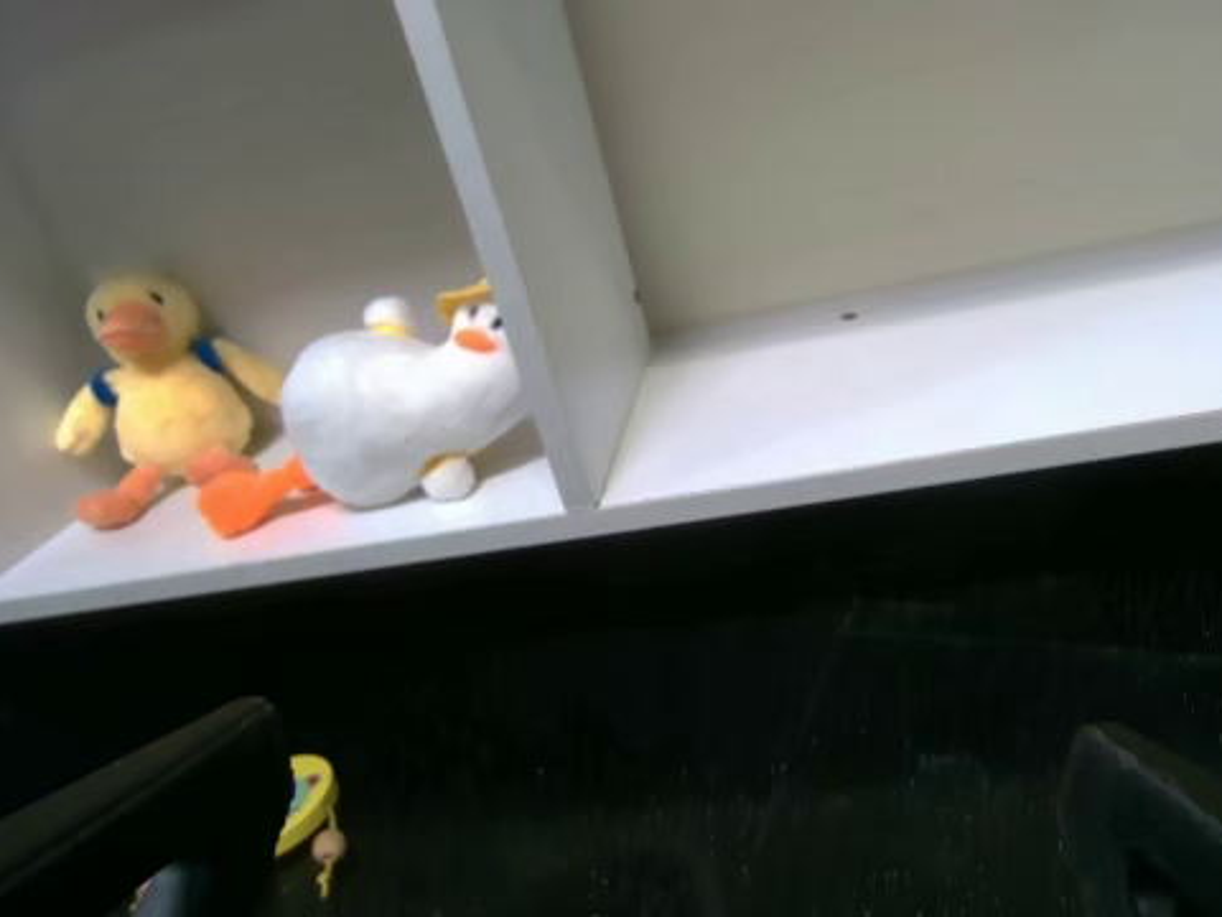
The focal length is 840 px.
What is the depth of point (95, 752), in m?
0.408
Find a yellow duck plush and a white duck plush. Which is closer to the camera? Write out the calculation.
Yellow duck plush: at (184, 421), depth ≈ 43.2 cm
White duck plush: at (398, 403), depth ≈ 34.1 cm
Compare the depths: 34.1 < 43.2
Closer: white duck plush
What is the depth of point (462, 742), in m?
0.353
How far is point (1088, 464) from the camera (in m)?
0.333
